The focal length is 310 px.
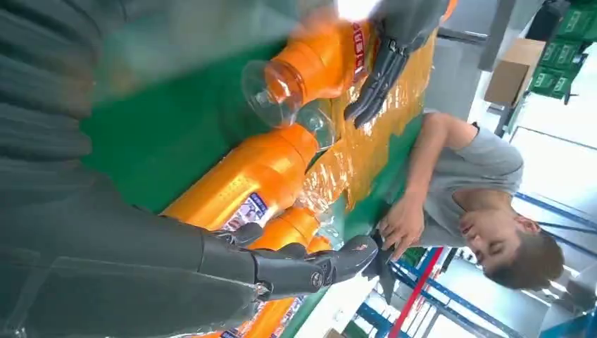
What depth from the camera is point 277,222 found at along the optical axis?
0.37 metres

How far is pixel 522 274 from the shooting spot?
70.4 centimetres

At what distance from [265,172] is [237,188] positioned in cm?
2.8

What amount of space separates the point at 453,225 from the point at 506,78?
30.06 inches

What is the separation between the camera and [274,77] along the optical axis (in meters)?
0.24

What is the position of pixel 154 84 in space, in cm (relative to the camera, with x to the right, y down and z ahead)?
(-10.4, -6.2, 21.7)

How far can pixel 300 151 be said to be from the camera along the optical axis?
0.29m

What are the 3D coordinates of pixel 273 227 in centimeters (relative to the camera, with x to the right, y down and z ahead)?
(-3.1, 6.8, 36.4)

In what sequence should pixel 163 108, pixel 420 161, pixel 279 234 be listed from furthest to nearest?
pixel 420 161, pixel 279 234, pixel 163 108

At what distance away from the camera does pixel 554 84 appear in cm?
282.7

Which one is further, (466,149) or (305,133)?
(466,149)

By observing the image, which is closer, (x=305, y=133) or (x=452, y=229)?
(x=305, y=133)

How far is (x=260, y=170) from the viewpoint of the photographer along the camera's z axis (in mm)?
256

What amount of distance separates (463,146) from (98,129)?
78.8 centimetres

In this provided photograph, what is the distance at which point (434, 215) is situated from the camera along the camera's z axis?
941 millimetres

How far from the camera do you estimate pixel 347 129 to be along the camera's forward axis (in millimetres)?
472

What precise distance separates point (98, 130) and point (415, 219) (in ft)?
2.27

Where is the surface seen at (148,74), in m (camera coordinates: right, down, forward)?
(-0.105, -0.067, 0.210)

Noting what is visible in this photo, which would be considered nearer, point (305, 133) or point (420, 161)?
point (305, 133)

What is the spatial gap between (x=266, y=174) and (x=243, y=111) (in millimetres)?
76

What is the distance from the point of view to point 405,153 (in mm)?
780

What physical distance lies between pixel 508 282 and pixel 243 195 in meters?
0.77

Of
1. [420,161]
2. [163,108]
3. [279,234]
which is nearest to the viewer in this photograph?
[163,108]
